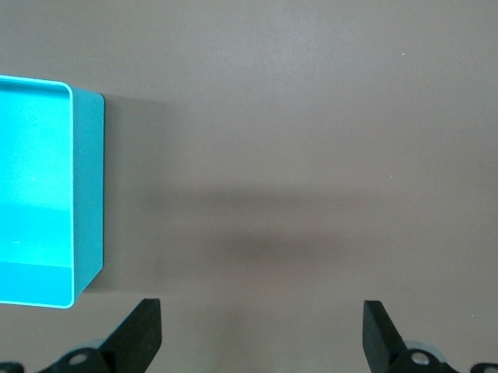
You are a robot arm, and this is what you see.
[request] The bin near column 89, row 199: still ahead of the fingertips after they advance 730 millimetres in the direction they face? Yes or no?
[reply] No.
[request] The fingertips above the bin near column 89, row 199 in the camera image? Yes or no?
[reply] No.
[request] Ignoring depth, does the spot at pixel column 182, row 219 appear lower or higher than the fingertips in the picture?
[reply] Higher.
